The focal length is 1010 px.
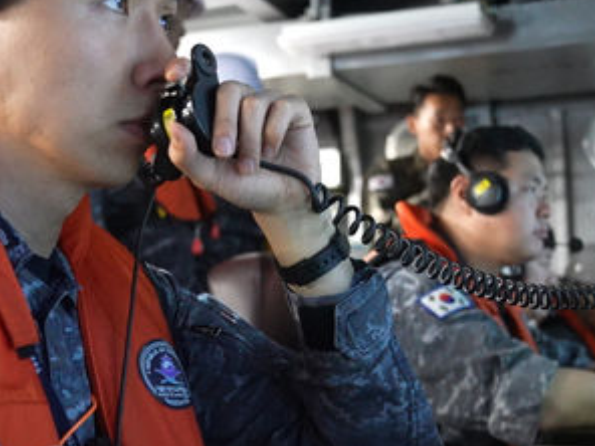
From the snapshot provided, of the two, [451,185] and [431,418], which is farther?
[451,185]

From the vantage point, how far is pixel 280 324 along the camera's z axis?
1400mm

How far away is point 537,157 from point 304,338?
1.63m

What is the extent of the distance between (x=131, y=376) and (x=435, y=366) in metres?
1.10

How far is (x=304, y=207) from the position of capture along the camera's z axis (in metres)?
1.14

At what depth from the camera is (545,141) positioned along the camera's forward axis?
6.07 metres

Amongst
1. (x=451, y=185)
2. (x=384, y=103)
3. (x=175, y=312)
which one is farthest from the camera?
(x=384, y=103)

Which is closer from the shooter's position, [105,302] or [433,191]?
[105,302]

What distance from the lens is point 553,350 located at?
2858 millimetres

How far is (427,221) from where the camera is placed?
100 inches

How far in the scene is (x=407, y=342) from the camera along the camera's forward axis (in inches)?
83.7

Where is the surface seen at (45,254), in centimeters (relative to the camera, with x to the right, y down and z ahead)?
(-29, 4, 116)

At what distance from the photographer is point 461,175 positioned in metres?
2.53

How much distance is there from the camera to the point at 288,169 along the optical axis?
1110 mm

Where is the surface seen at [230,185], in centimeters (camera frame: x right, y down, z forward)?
(-7, -4, 109)

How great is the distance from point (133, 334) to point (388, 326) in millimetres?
301

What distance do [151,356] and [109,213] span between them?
196cm

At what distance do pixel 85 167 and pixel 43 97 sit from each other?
0.28 feet

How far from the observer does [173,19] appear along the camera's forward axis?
120 centimetres

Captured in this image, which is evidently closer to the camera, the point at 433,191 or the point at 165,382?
the point at 165,382

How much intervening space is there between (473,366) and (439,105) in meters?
1.99

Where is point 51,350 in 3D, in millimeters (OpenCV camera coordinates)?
(-261, 135, 1078)

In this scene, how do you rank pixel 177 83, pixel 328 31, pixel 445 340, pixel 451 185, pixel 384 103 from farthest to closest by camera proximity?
pixel 384 103 > pixel 328 31 > pixel 451 185 > pixel 445 340 > pixel 177 83
